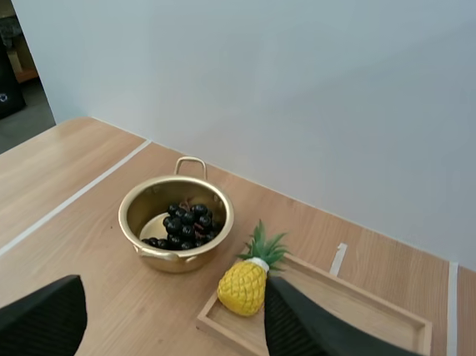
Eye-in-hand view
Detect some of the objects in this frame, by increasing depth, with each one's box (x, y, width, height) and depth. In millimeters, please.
- yellow toy pineapple: [218, 220, 70, 96], 389 mm
- gold metal pot: [118, 156, 115, 117], 517 mm

